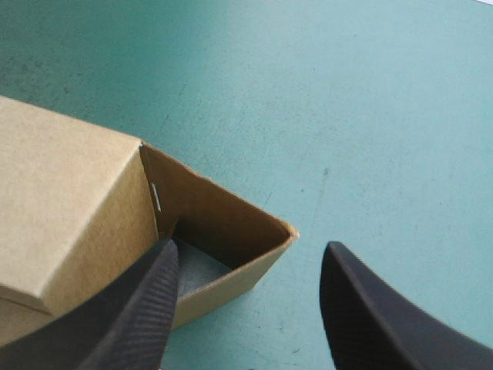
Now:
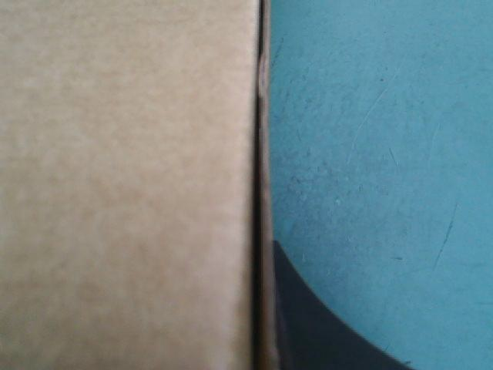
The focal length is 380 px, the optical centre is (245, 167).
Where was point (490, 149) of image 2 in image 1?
[295, 157]
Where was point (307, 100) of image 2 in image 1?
[199, 118]
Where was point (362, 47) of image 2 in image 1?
[235, 92]
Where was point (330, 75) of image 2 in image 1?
[215, 106]
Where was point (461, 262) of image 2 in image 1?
[273, 214]
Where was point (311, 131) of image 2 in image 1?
[200, 136]
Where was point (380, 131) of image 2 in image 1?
[239, 141]
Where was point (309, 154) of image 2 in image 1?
[197, 149]
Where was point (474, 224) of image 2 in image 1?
[282, 195]
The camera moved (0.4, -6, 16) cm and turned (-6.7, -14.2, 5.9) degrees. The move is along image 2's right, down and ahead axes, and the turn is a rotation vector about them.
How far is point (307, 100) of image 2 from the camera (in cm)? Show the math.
In image 1: (199, 118)
Lens distortion: small
With the camera's turn undone = (199, 118) rotated by (6.7, 14.2, -5.9) degrees = (286, 72)
Disparity in y = 72 − 100 = -28 px
Pixels from centre = 72 − 167 = -95 px
Depth = (focal length × move down − pixels from centre × move ahead) ÷ disparity = (380 × (-6) − (-95) × 16) ÷ (-28) = (-2280 − (-1520)) ÷ (-28) = -760 ÷ (-28) = 27.1 cm
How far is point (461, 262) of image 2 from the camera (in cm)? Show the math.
In image 1: (273, 214)
Lens distortion: small
With the camera's turn undone = (273, 214) rotated by (6.7, 14.2, -5.9) degrees = (374, 162)
Disparity in y = 162 − 262 = -100 px
Pixels from centre = 162 − 167 = -5 px
Depth = (focal length × move down − pixels from centre × move ahead) ÷ disparity = (380 × (-6) − (-5) × 16) ÷ (-100) = (-2280 − (-80)) ÷ (-100) = -2200 ÷ (-100) = 22.0 cm
